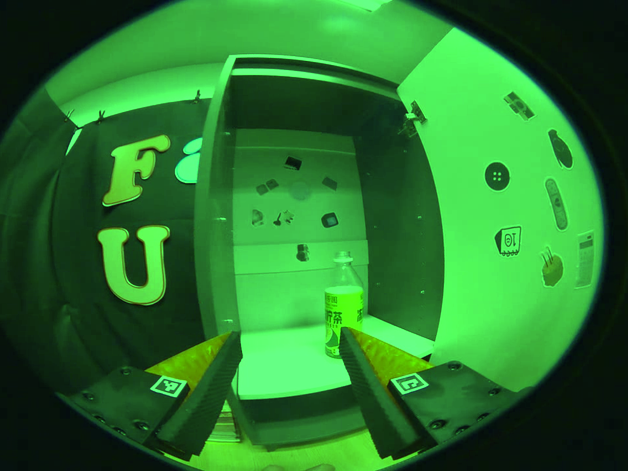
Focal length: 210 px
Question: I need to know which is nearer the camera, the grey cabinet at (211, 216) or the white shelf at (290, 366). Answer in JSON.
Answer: {"answer": "grey cabinet"}

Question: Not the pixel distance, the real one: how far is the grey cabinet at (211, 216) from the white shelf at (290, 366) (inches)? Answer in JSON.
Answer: {"answer_in": 11.8}

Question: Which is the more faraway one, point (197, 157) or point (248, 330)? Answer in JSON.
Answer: {"answer": "point (197, 157)"}

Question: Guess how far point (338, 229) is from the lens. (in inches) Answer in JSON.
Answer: {"answer_in": 21.1}

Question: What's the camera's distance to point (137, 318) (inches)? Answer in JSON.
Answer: {"answer_in": 18.3}

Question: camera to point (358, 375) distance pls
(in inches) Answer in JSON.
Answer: {"answer_in": 3.6}

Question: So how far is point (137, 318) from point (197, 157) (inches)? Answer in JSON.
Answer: {"answer_in": 26.6}

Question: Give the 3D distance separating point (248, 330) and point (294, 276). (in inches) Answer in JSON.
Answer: {"answer_in": 7.8}

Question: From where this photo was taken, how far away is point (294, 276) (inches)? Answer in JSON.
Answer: {"answer_in": 19.3}

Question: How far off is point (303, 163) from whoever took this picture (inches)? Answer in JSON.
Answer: {"answer_in": 21.3}

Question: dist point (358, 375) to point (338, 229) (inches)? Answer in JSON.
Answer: {"answer_in": 18.0}

